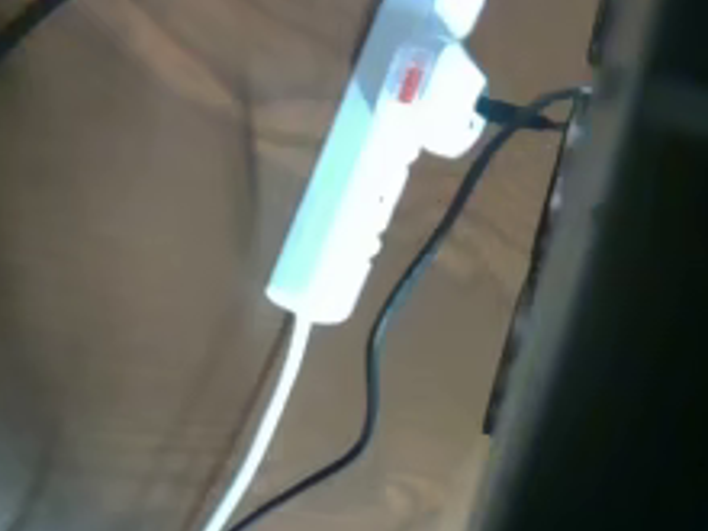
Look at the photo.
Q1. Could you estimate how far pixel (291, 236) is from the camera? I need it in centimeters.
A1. That's 53.3 cm.

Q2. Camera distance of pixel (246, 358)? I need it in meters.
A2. Pixel (246, 358) sits about 0.541 m away.

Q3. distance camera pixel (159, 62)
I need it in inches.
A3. It's 16.1 in away.

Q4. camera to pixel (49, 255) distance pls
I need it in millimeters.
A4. About 394 mm from the camera.

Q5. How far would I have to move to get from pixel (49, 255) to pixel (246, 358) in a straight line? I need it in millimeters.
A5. My estimate is 166 mm.

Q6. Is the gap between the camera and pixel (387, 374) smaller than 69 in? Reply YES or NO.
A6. YES

